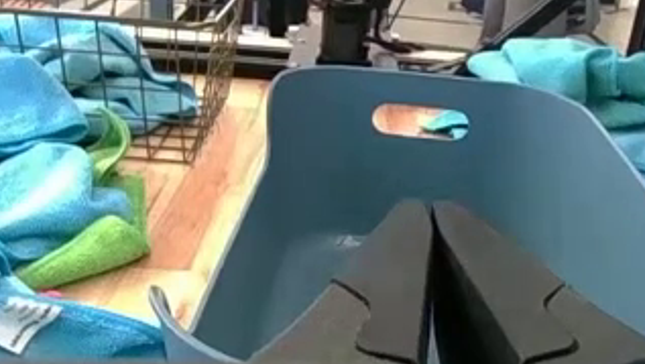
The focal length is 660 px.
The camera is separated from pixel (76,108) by 49.5 centimeters.
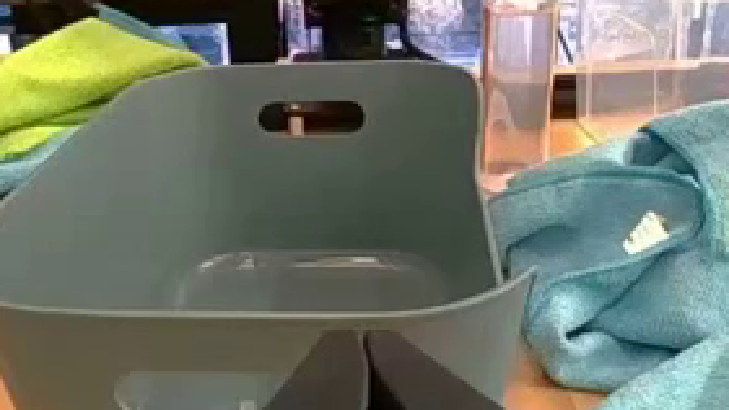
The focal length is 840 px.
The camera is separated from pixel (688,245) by 39.6 centimeters.
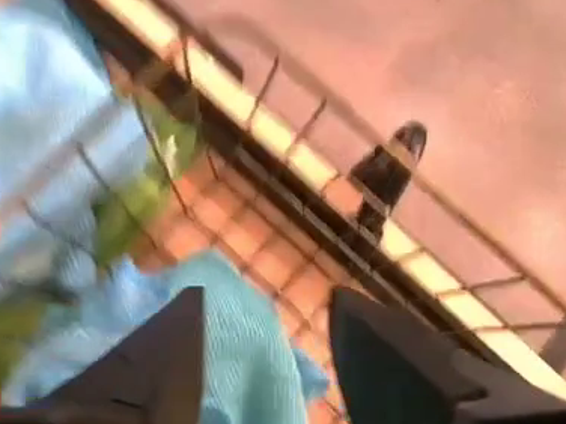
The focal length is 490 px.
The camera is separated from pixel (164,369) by 6.5 centimeters.
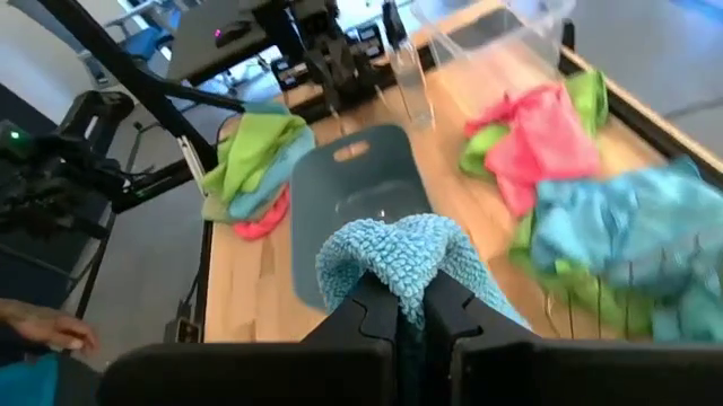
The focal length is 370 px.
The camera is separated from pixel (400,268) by 8.2 centimeters.
